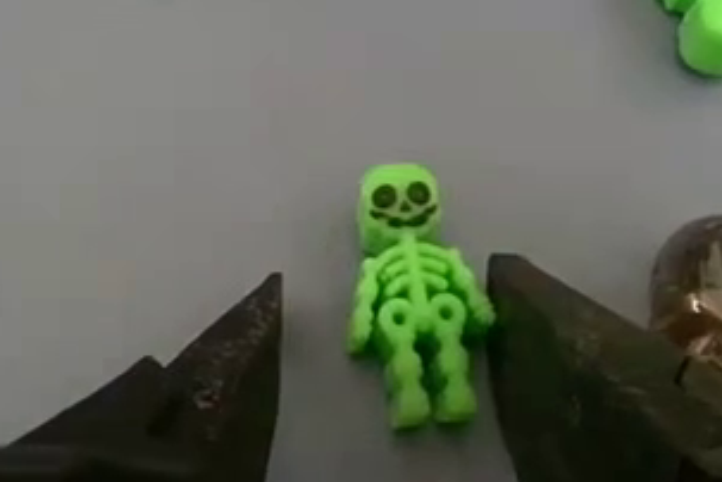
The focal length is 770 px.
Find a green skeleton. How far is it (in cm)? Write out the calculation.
Pixel: (422, 309)
Endpoints: (413, 424), (433, 177)
Apparent size = sqrt((433 - 413)^2 + (424 - 177)^2) = 248 px
Real size ≈ 3.4 cm
Depth = focal length * real size / apparent size = 770 * 3.4 / 248 = 10.6 cm
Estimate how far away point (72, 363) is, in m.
0.106
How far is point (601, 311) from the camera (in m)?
0.085
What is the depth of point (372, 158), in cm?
12.1
